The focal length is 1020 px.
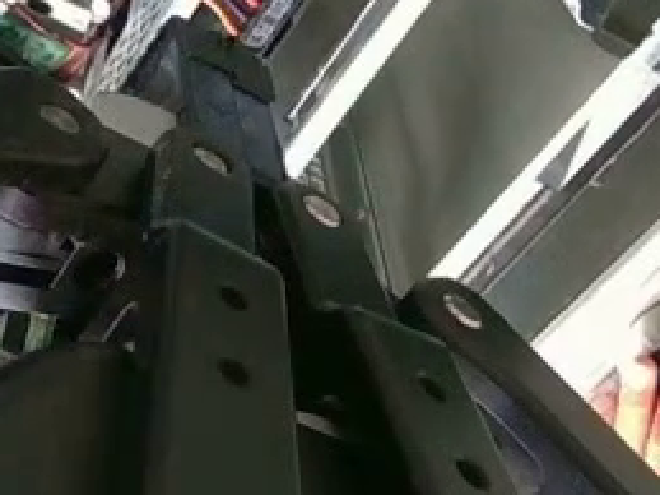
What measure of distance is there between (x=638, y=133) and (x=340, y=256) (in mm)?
105

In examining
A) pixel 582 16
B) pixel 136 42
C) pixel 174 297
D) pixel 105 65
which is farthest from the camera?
pixel 105 65

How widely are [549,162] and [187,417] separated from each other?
0.510 ft

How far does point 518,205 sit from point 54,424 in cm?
16.1

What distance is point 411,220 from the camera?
307 mm

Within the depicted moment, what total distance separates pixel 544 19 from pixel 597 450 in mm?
184

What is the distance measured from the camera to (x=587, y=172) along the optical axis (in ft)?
0.707

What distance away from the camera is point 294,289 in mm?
117

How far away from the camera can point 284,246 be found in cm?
12.3

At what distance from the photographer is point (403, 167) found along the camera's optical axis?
324 mm

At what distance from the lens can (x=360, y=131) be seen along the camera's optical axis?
364 mm

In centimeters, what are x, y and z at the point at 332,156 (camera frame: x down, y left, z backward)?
(-3.2, 0.0, -35.9)

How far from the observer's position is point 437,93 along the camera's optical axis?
323mm

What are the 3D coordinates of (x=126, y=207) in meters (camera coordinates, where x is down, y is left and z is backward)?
(-0.004, 0.023, -0.115)

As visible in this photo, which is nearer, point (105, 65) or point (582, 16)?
point (582, 16)

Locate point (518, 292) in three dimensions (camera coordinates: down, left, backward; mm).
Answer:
(9, -39, -232)

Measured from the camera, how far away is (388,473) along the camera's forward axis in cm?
9.1

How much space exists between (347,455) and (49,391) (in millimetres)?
29

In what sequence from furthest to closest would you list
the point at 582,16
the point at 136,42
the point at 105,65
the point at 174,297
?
the point at 105,65, the point at 136,42, the point at 582,16, the point at 174,297

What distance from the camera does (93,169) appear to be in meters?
0.111

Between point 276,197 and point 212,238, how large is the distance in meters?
0.033
